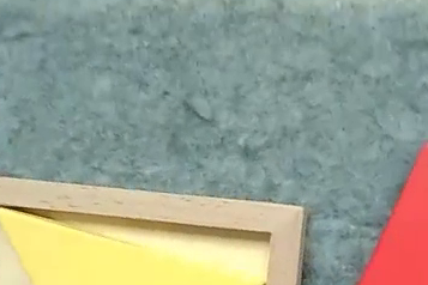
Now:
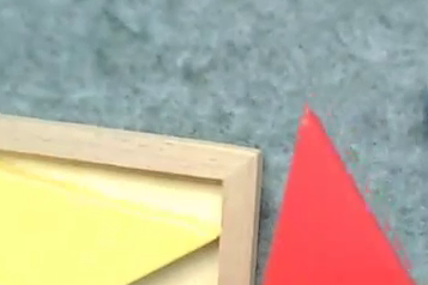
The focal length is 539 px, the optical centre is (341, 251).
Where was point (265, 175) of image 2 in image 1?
[306, 237]
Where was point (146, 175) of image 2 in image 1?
[204, 236]
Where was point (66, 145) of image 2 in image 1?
[139, 209]
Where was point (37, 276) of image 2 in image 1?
out of view
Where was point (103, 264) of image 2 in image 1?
out of view
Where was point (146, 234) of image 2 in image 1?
out of view
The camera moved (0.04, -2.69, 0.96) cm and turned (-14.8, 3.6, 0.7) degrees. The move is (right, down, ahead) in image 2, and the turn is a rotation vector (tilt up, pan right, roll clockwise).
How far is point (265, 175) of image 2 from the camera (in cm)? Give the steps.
In image 1: (306, 237)
Lens distortion: small
Corrected for the turn = (306, 237) rotated by (14.8, -3.6, -0.7) degrees = (268, 94)
Shift in y = 94 − 175 = -81 px
Pixels from centre = 94 − 251 = -157 px
Depth = (focal length × move down − pixels from centre × move ahead) ÷ shift = (539 × (-2.69) − (-157) × 0.96) ÷ (-81) = (-1449.91 − (-150.72)) ÷ (-81) = -1299.19 ÷ (-81) = 16.0 cm
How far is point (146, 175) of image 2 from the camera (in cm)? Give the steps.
In image 1: (204, 236)
Lens distortion: small
Corrected for the turn = (204, 236) rotated by (14.8, -3.6, -0.7) degrees = (159, 93)
Shift in y = 93 − 175 = -82 px
Pixels from centre = 93 − 251 = -158 px
Depth = (focal length × move down − pixels from centre × move ahead) ÷ shift = (539 × (-2.69) − (-158) × 0.96) ÷ (-82) = (-1449.91 − (-151.68)) ÷ (-82) = -1298.23 ÷ (-82) = 15.8 cm
